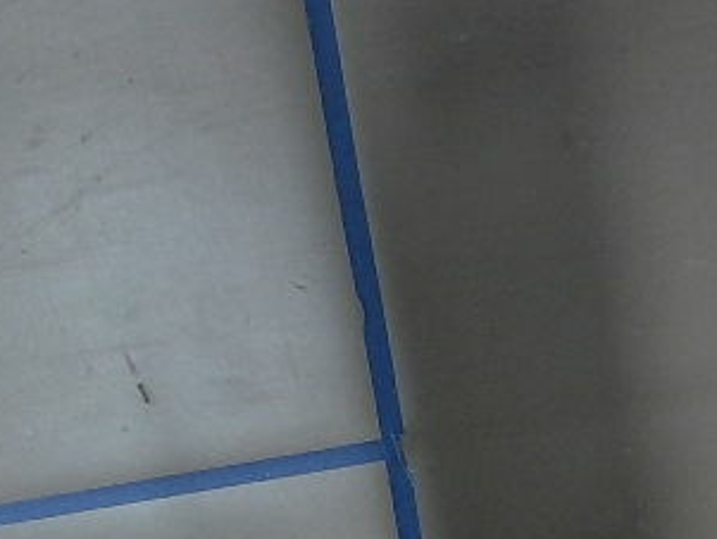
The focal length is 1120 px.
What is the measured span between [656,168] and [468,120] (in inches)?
3.05

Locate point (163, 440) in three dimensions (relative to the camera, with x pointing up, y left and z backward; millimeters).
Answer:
(-74, 85, -477)

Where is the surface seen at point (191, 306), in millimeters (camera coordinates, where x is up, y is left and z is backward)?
(-15, 70, -462)

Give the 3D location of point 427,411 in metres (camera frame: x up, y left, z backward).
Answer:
(-0.061, -0.029, -0.478)

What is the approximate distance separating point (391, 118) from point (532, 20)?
65mm

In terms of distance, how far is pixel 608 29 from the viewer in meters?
0.439

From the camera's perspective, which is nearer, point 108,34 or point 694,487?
point 108,34

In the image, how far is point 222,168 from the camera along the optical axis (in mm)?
446

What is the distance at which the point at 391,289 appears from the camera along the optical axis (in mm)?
463

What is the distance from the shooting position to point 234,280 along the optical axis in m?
0.459

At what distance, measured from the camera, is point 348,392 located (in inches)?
18.68

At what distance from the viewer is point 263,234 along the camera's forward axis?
1.491 ft

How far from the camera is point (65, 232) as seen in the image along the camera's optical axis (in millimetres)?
450

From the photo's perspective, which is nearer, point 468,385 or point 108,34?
point 108,34

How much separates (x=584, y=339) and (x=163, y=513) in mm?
197

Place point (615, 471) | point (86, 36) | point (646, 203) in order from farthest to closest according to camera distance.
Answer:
1. point (615, 471)
2. point (646, 203)
3. point (86, 36)

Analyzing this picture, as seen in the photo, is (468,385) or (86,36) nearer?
(86,36)

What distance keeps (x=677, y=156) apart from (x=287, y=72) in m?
0.158

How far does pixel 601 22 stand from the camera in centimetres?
43.8

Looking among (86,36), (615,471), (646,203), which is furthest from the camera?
(615,471)

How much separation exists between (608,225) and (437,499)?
0.455 feet

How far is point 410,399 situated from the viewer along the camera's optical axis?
476 millimetres

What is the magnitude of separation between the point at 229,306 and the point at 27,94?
118 mm
